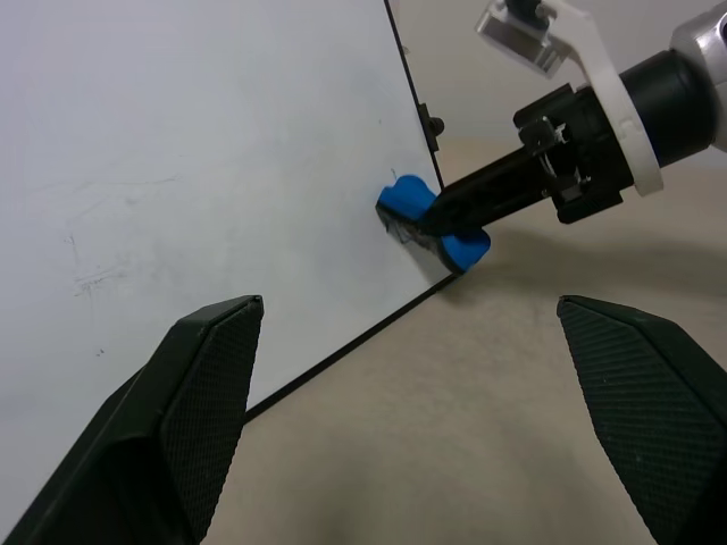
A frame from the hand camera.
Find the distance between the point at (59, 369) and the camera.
15.5 centimeters
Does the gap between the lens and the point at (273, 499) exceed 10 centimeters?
yes
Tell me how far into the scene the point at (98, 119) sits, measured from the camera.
17.1 centimeters
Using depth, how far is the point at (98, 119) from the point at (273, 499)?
15.8 centimeters
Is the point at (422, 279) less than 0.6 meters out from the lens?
yes
